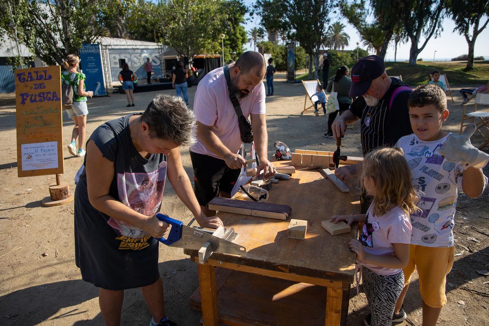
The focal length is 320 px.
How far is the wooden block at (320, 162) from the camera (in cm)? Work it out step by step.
Edge pixels: (311, 161), (332, 162)
True size ~ 20.4 cm
Size in the image = sqrt((332 - 311)**2 + (162 - 161)**2) = 21 px
Distance from the camera = focal length * true size / size in the image = 320 * 20.4 / 21 = 310.9 cm
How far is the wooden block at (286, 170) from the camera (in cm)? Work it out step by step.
Edge pixels: (275, 168), (295, 171)
True size ~ 19.1 cm
Size in the image = sqrt((295 - 275)**2 + (171 - 168)**2) = 20 px
Distance from the camera = focal length * true size / size in the image = 320 * 19.1 / 20 = 305.6 cm
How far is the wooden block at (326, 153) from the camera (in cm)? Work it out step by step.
Edge pixels: (317, 152), (333, 153)
True size ~ 17.1 cm
Size in the image = sqrt((333 - 317)**2 + (153 - 152)**2) = 16 px
Distance from the camera = focal length * true size / size in the image = 320 * 17.1 / 16 = 342.0 cm
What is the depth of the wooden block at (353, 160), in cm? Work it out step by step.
Edge pixels: (340, 160), (363, 160)
True size ~ 22.9 cm
Size in the image = 363 - 340 = 23 px
Distance from the camera = focal length * true size / size in the image = 320 * 22.9 / 23 = 318.6 cm
